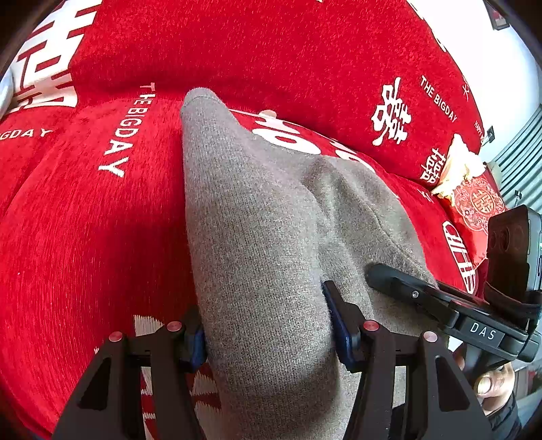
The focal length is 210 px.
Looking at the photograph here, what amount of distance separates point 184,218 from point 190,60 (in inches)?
11.50

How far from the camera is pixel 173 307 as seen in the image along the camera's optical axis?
4.84 inches

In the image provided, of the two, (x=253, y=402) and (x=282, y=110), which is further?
(x=282, y=110)

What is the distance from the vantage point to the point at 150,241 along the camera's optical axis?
0.458 ft

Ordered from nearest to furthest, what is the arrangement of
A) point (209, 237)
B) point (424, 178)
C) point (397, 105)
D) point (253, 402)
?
point (253, 402) → point (209, 237) → point (397, 105) → point (424, 178)

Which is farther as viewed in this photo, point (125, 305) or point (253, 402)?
point (125, 305)

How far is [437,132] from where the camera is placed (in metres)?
0.51

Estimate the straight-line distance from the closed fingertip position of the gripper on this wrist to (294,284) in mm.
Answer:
44

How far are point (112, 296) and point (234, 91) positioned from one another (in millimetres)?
375

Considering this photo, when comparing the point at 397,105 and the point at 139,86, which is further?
the point at 397,105

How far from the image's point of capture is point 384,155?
514 mm

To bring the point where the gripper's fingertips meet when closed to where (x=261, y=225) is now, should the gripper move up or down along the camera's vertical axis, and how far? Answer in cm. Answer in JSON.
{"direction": "up", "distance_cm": 3.7}

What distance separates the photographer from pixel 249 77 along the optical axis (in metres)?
0.29

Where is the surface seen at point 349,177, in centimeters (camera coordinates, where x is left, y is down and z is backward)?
(-7.5, -5.2, -19.1)

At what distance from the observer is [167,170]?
0.610 feet

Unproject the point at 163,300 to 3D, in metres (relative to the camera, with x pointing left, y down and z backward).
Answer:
(0.074, 0.047, -0.122)

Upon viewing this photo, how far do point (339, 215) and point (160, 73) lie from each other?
372mm

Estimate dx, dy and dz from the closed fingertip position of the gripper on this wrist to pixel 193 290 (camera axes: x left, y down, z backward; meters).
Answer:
(0.055, 0.007, -0.004)

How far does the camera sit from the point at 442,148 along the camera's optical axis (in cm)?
55.7

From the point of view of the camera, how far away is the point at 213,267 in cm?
8.8

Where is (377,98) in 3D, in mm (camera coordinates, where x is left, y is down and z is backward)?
(-247, -315, -379)

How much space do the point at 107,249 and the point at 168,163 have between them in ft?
0.37

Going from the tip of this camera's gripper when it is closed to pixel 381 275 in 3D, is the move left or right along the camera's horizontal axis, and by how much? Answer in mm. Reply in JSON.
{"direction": "right", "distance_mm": 77}

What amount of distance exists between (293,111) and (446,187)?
0.73 m

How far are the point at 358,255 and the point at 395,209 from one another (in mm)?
64

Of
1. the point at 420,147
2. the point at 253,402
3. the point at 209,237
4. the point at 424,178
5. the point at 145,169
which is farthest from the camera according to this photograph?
the point at 424,178

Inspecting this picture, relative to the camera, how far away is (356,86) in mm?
347
